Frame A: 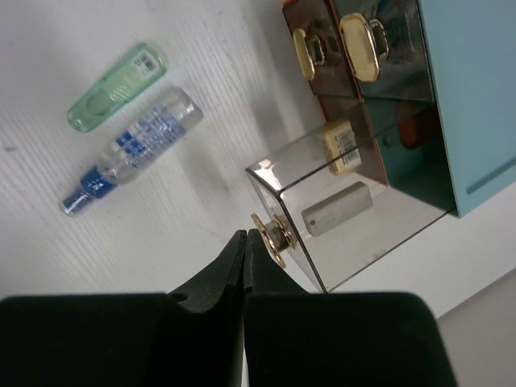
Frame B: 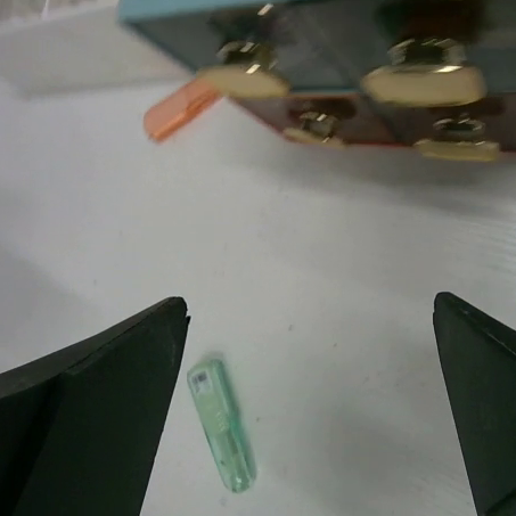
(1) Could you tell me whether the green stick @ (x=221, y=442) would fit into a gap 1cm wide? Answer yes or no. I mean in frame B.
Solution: no
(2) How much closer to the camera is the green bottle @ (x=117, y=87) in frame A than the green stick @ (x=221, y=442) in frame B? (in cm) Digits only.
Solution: 4.4
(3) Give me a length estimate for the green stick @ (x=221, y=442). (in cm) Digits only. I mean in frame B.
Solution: 8.6
